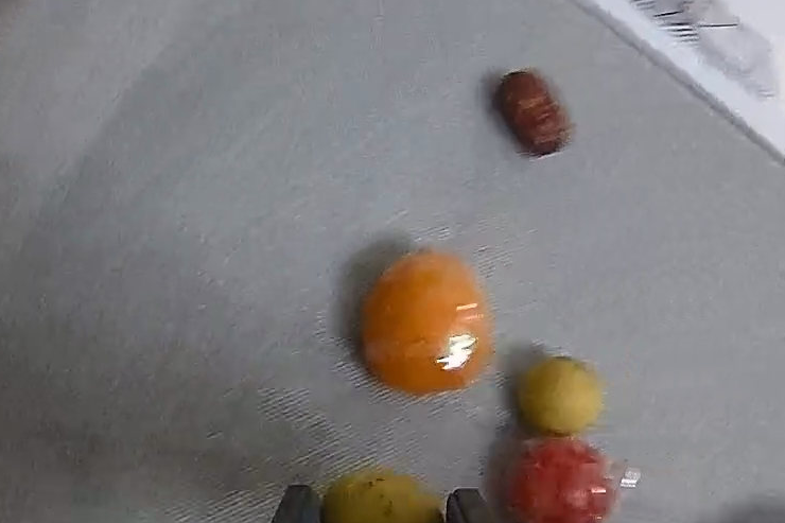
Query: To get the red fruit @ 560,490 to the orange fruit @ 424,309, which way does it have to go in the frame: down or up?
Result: up
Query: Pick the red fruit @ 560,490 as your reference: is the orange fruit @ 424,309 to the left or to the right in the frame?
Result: left
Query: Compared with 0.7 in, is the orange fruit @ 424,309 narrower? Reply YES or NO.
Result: NO
